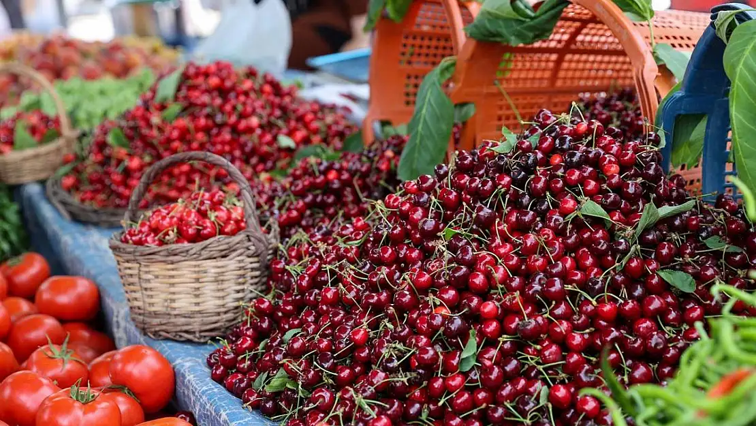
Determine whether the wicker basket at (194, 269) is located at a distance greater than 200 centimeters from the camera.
no
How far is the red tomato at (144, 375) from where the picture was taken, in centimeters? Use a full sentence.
The distance between the lens and the red tomato at (144, 375) is 106.2 centimeters.
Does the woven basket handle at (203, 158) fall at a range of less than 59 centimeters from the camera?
no
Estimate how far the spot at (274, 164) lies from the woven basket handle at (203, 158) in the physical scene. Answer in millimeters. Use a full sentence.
The spot at (274, 164) lies at a distance from the woven basket handle at (203, 158) of about 399 millimeters.
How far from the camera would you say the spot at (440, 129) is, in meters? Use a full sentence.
The spot at (440, 129) sits 1.213 meters from the camera.
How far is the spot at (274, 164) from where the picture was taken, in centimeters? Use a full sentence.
The range from the camera to the spot at (274, 164) is 155.1 centimeters.
